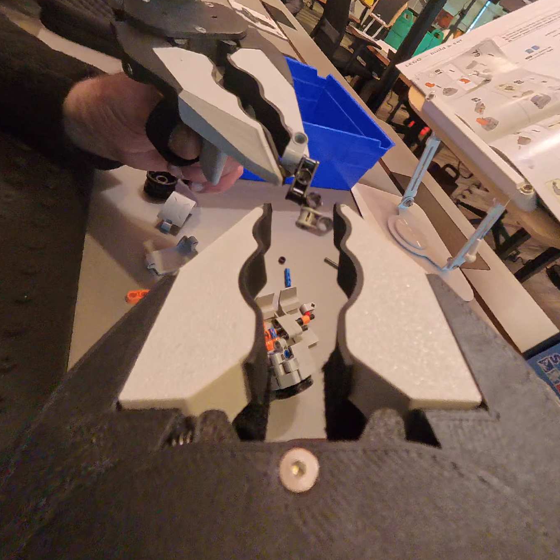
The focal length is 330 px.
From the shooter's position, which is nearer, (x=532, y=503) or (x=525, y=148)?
(x=532, y=503)

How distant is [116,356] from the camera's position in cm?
7.5

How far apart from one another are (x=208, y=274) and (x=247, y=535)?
60 mm

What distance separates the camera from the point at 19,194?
263mm

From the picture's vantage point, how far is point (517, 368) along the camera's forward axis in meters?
0.07

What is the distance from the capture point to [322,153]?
425mm

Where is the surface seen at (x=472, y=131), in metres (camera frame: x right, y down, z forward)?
(0.232, -0.181, 0.365)

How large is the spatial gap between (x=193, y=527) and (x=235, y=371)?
0.03 m

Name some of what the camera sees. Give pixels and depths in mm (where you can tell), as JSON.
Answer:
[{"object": "open instruction book", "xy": [550, 121], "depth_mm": 342}, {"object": "black beam", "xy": [303, 177], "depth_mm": 141}, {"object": "blue bin", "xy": [335, 126]}]

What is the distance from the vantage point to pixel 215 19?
192 mm

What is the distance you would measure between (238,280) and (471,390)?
5.9 centimetres

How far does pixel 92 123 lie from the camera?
0.25 meters

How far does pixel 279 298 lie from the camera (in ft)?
1.04

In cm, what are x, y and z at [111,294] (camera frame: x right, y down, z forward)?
(-12.8, 0.7, 26.9)

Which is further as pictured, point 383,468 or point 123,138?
point 123,138

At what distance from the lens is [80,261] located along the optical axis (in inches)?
10.48

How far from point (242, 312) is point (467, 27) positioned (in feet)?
17.12

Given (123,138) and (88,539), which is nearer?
(88,539)
